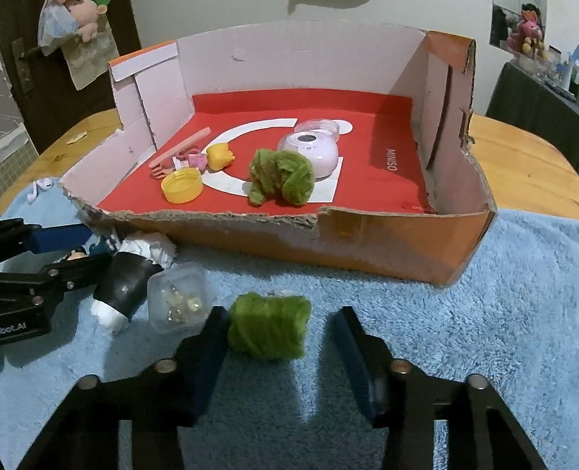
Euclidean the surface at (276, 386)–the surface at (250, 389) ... 0.4 in
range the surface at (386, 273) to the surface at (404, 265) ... 0.6 in
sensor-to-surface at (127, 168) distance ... 9.0 in
